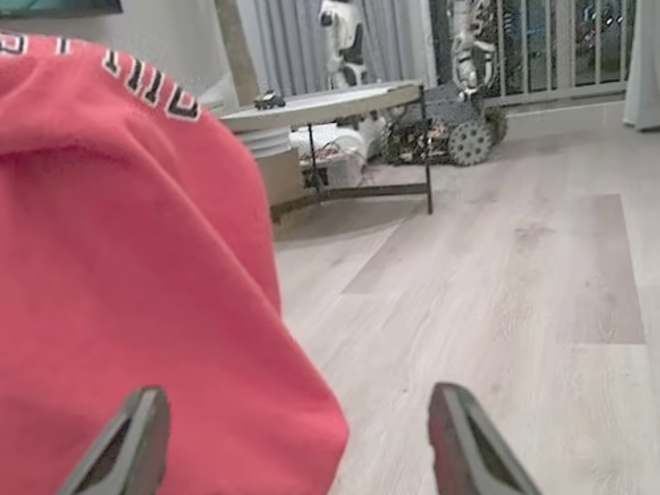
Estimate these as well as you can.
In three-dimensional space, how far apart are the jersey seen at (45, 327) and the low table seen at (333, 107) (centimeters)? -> roughly 219.0 centimeters
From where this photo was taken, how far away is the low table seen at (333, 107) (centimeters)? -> The low table seen at (333, 107) sits about 231.4 centimeters away.
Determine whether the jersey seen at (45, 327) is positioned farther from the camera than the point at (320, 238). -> No
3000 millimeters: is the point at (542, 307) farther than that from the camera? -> No
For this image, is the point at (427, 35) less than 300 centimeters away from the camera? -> No
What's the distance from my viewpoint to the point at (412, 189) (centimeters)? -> About 258.7 centimeters.
